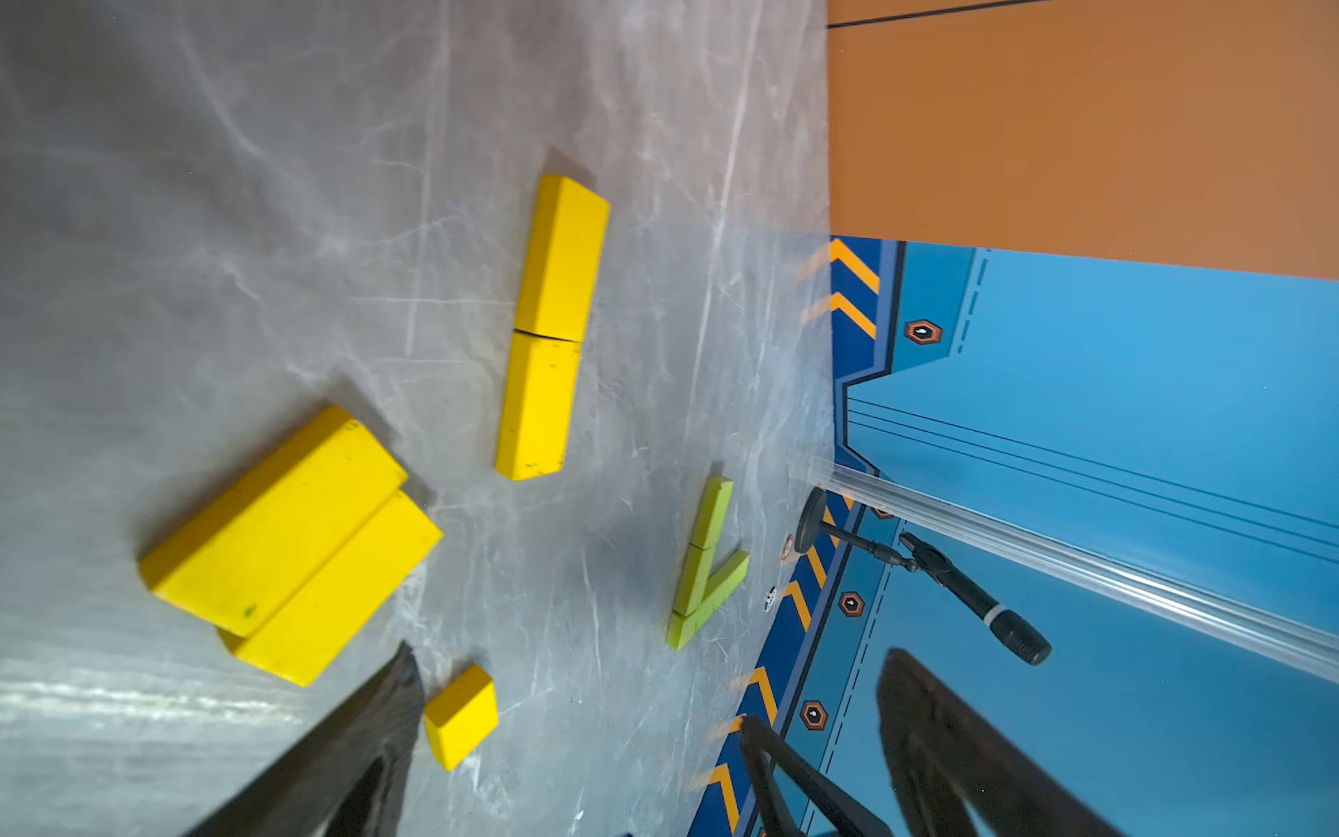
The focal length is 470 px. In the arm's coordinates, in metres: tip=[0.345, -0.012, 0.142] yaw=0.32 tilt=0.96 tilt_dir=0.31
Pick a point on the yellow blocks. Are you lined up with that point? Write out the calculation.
Yellow blocks: at (288, 545)
Spot straight below the gripper: (372, 483)
Offset right in the image ≈ -0.026 m
Offset up in the image ≈ -0.006 m
Image right, in the arm's axes = (cos(yaw), sin(yaw)) = (cos(0.32), sin(0.32)) = (0.949, 0.315)
Image up, in the arm's axes = (-sin(yaw), cos(yaw)) = (-0.315, 0.949)
Move = offset right × image right + offset up × image up = -0.026 × (0.949, 0.315) + (-0.006) × (-0.315, 0.949) = (-0.023, -0.014) m
New position = tip + move = (0.345, -0.012) + (-0.023, -0.014) = (0.322, -0.026) m
Length of the move = √((-0.023)² + (-0.014)²) = 0.027 m
Lined up (within 0.02 m)? 0.027 ≥ 0.02, so no
